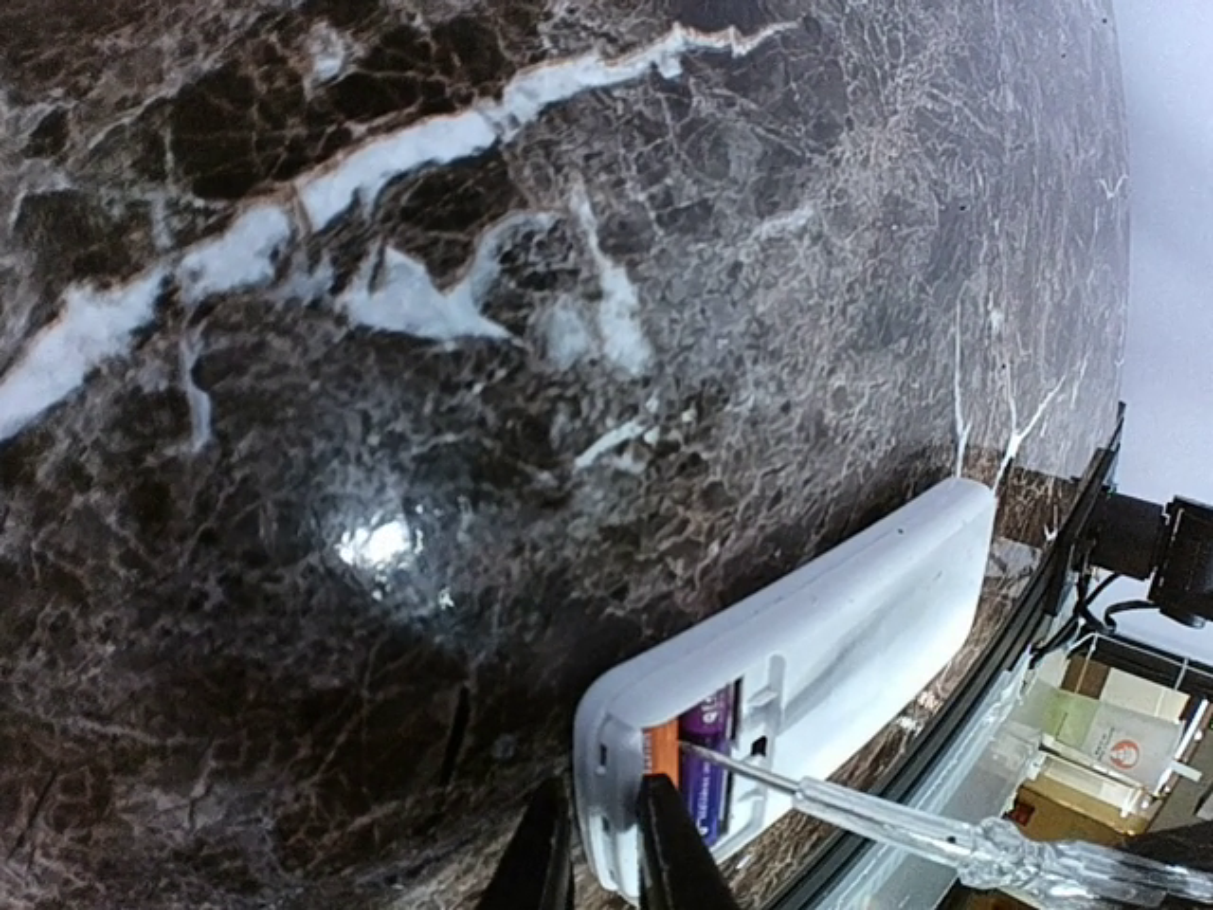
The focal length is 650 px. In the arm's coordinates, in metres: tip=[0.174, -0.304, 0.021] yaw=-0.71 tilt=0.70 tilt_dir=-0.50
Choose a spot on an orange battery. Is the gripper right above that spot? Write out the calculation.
Orange battery: at (658, 738)
Spot straight below the gripper: (606, 802)
Offset right in the picture ≈ 0.008 m
Offset up in the picture ≈ 0.011 m
Picture right, in the arm's axes = (cos(yaw), sin(yaw)) = (cos(-0.71), sin(-0.71)) = (0.758, -0.652)
Picture up, in the arm's axes = (-sin(yaw), cos(yaw)) = (0.652, 0.758)
Move = offset right * picture right + offset up * picture up = 0.008 * (0.758, -0.652) + 0.011 * (0.652, 0.758) = (0.013, 0.003) m
Target = tip + move = (0.174, -0.304) + (0.013, 0.003) = (0.187, -0.301) m
Length of the move = sqrt(0.013^2 + 0.003^2) = 0.013 m
Lined up (within 0.02 m)? 0.013 < 0.02, so yes
